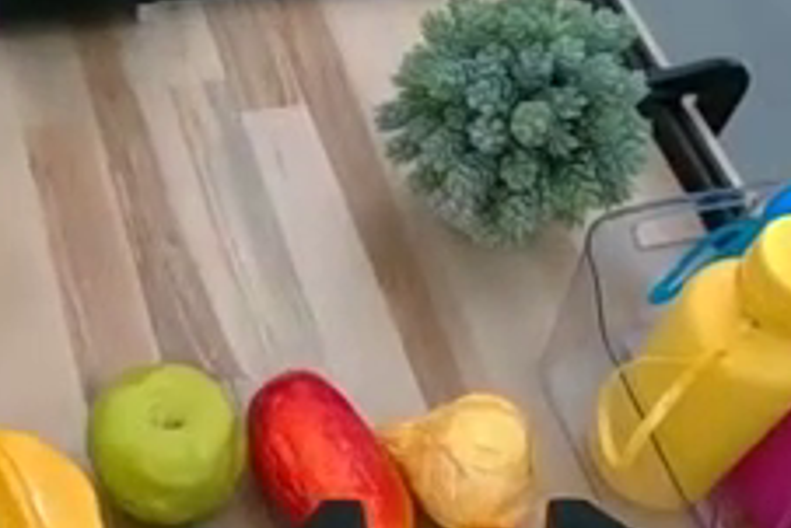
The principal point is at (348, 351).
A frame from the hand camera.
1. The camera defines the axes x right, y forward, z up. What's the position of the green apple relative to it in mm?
(-82, 515, -28)
